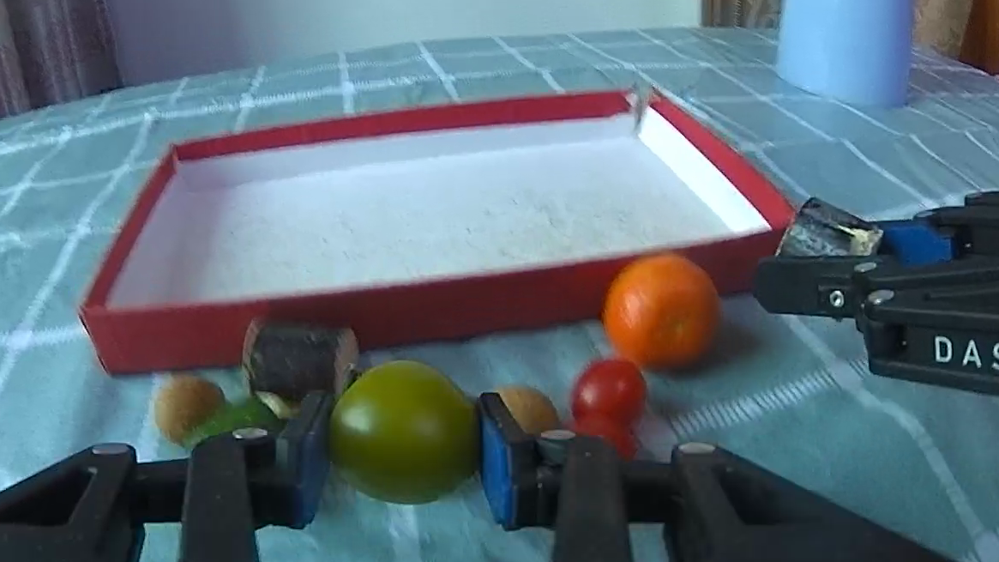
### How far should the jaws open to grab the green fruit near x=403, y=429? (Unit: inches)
1.3

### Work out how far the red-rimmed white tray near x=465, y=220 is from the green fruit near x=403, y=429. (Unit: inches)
8.6

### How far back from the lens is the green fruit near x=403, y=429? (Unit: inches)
5.1

